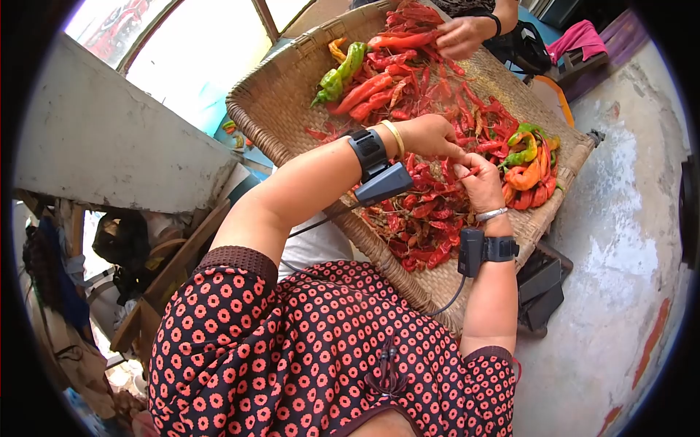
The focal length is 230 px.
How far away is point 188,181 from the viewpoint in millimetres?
546

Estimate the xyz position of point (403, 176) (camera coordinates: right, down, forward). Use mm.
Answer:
(58, -43, 260)

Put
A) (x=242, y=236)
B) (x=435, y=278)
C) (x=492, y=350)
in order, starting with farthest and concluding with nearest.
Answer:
(x=435, y=278) > (x=492, y=350) > (x=242, y=236)

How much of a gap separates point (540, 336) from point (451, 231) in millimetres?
503

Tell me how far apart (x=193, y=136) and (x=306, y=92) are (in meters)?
0.39

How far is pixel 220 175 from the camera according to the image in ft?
2.30

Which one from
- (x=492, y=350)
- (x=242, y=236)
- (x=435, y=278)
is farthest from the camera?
(x=435, y=278)

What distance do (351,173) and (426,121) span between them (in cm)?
12.5

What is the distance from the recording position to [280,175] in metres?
0.24

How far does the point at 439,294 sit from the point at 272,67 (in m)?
0.50

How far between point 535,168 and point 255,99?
0.53m

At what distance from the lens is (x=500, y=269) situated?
0.26 meters

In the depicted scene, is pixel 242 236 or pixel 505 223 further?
pixel 505 223

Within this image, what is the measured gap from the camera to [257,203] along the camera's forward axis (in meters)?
0.23

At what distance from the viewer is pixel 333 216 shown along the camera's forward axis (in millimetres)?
317

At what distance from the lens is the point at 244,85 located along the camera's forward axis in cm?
28.5

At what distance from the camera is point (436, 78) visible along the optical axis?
41.4 centimetres

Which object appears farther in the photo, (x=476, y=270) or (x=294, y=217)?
(x=476, y=270)

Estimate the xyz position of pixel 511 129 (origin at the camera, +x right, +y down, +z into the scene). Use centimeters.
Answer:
(30.7, -16.4, 34.0)

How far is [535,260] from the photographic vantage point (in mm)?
435

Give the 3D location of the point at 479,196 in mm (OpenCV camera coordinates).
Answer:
(175, -23, 283)

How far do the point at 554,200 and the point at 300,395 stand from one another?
514 mm

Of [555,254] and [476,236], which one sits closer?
[476,236]
